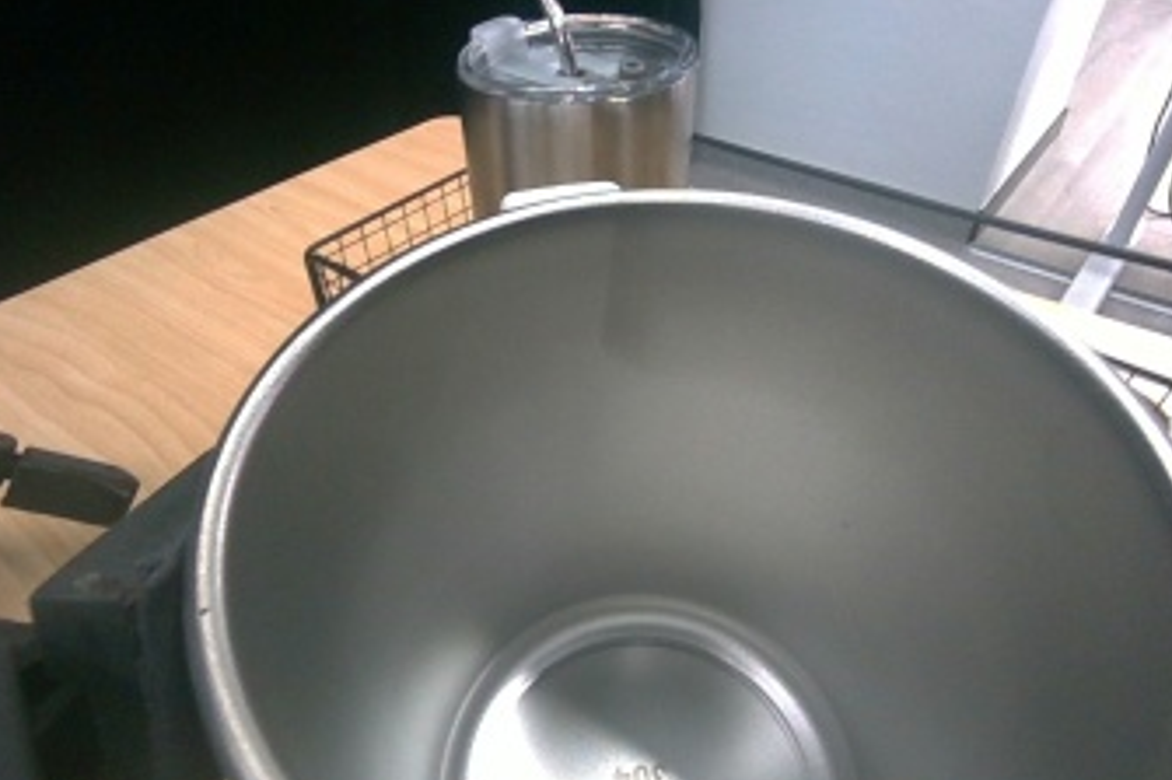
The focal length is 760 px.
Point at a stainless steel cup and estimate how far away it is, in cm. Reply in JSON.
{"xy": [596, 124], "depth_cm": 25.2}
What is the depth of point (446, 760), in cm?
9.9
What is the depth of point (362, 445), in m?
0.085
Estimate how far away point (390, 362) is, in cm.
8.6
